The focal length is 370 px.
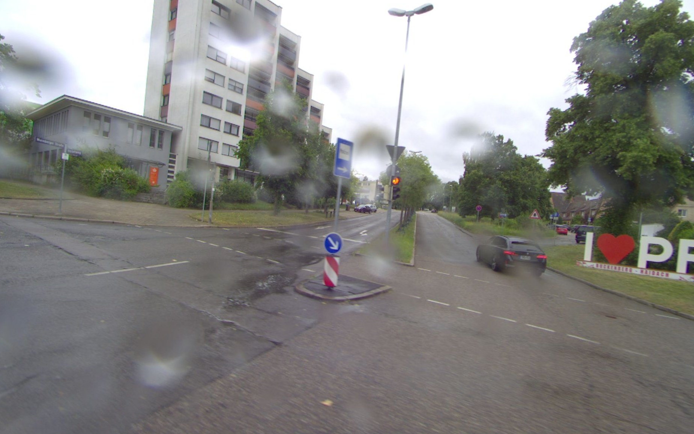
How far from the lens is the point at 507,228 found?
46.8 m

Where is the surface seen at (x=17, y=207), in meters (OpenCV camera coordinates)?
(-15.18, -0.40, 16.98)

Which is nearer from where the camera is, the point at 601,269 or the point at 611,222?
the point at 601,269

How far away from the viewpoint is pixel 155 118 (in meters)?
48.2

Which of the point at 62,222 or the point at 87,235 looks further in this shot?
the point at 62,222

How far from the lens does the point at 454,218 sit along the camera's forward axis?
69.2 meters

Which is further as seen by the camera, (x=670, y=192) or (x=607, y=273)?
(x=670, y=192)

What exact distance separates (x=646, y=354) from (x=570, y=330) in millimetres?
1182

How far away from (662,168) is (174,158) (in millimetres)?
44609

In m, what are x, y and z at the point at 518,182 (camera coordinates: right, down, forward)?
(25.71, -4.89, 55.71)

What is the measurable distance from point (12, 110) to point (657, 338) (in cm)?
6135

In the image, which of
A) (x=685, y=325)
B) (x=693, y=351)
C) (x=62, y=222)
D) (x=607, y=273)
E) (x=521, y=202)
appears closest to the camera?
(x=693, y=351)

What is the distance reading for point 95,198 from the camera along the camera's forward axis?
2770 cm

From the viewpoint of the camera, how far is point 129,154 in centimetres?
3963

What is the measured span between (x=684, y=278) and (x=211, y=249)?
63.2 feet

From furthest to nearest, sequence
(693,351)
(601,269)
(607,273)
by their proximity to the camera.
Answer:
(601,269) > (607,273) > (693,351)

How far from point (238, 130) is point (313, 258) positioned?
4444cm

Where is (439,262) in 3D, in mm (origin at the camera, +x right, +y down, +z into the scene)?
(4129, 1966, 16445)

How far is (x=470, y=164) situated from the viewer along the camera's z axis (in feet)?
196

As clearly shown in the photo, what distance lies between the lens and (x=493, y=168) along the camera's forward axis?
59214 mm

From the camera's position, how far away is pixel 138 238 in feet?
40.0

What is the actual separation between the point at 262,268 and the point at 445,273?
681 cm

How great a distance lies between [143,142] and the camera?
133 ft
